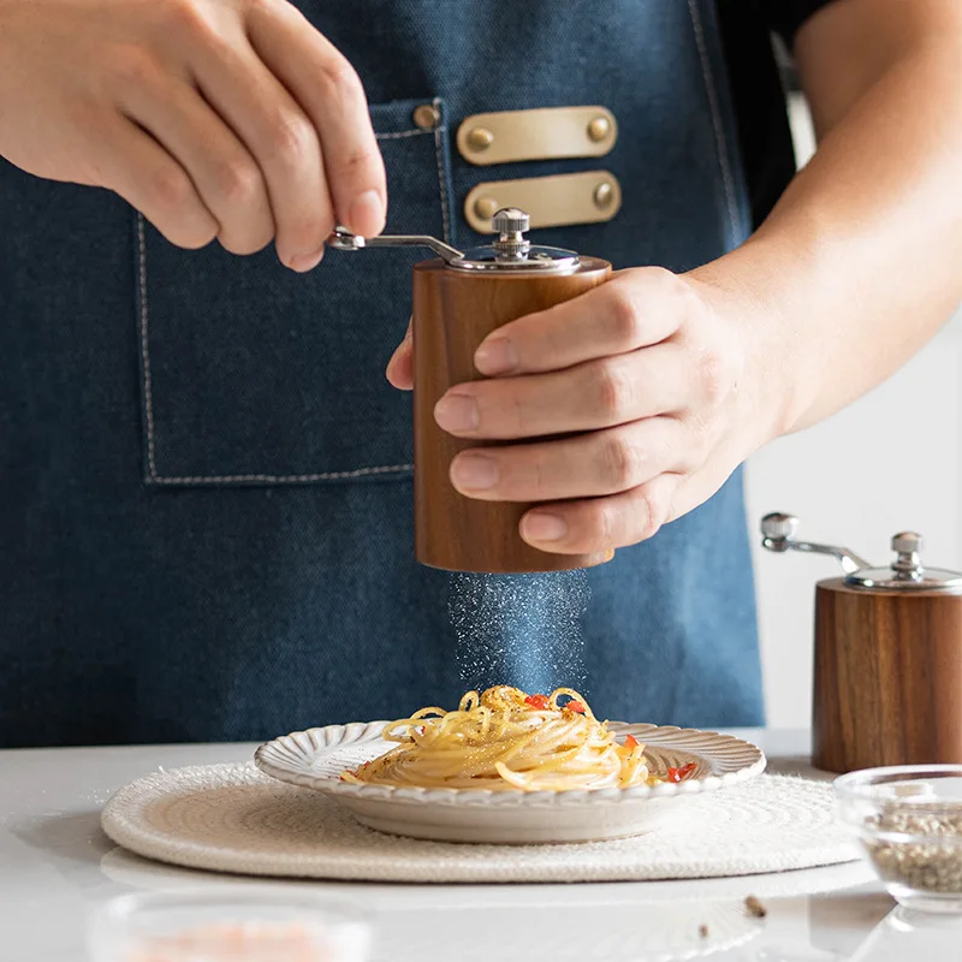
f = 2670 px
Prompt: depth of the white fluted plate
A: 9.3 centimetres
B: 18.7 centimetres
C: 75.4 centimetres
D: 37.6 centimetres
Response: C

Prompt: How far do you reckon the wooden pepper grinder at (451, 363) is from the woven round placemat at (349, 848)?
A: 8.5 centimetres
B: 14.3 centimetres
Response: B

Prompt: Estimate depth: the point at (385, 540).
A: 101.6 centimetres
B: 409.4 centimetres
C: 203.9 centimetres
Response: A

